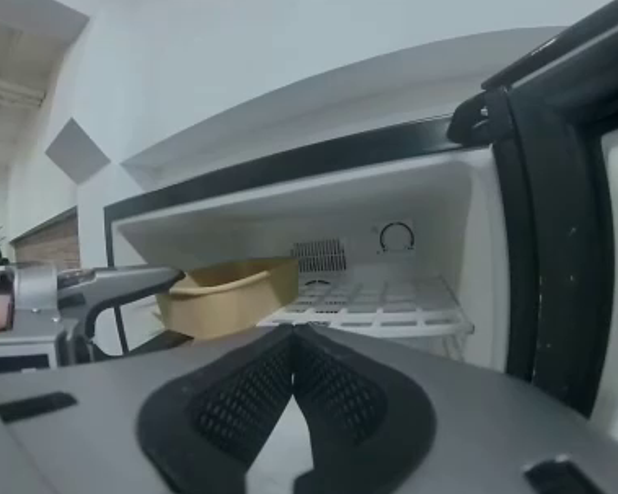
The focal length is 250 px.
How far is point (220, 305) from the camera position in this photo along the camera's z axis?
0.21 m

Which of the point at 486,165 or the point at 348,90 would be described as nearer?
the point at 486,165

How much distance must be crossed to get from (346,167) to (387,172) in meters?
0.03

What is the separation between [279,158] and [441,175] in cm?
10.6

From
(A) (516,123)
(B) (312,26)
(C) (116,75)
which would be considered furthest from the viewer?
(C) (116,75)

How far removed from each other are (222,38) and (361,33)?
1.185ft

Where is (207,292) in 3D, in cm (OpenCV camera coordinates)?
(-8.6, 4.1, 20.3)

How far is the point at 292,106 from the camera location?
517 mm

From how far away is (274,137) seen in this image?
60.7 cm

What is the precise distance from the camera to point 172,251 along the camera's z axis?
321mm

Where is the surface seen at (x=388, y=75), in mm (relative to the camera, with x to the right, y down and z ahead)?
(169, -346, 420)

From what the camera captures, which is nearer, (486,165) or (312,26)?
(486,165)

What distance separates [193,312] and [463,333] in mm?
217

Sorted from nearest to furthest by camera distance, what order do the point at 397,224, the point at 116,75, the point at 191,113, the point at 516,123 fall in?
1. the point at 516,123
2. the point at 397,224
3. the point at 191,113
4. the point at 116,75

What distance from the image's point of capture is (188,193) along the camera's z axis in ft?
0.64

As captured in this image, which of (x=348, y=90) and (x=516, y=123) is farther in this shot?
(x=348, y=90)

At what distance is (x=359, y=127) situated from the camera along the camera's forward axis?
0.52 m

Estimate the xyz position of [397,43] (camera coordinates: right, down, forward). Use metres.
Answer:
(0.162, -0.355, 0.336)

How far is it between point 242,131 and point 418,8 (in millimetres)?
509

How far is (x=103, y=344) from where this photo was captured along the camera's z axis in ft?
2.61

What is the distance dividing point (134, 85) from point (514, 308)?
1.04 meters

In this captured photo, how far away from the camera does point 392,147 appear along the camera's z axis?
0.13 meters

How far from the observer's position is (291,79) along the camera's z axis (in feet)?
1.38
